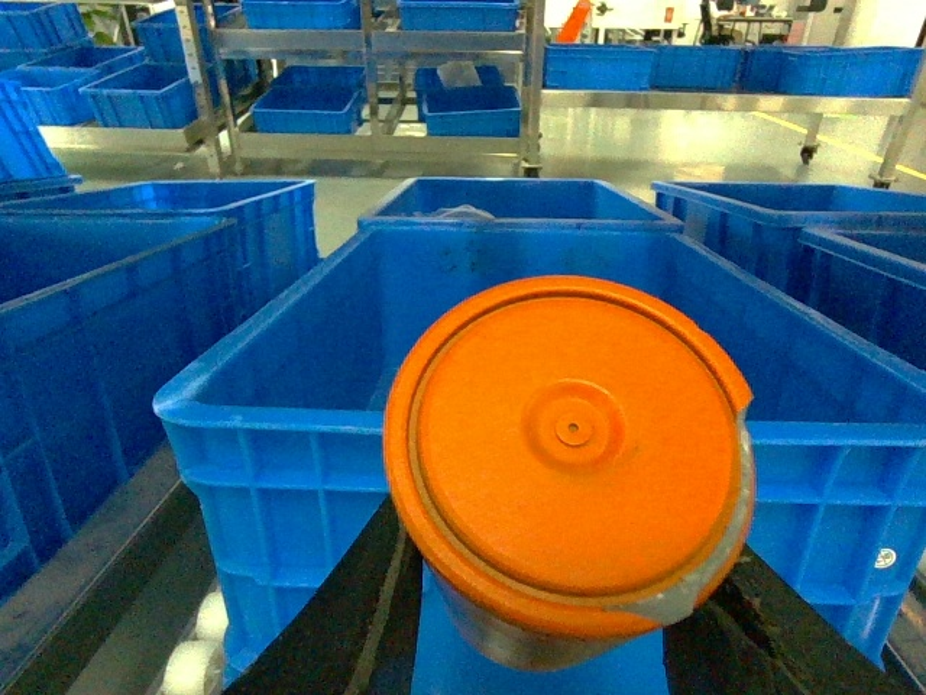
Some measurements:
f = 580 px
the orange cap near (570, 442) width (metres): 0.041
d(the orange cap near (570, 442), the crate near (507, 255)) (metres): 0.553
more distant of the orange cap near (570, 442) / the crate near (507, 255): crate
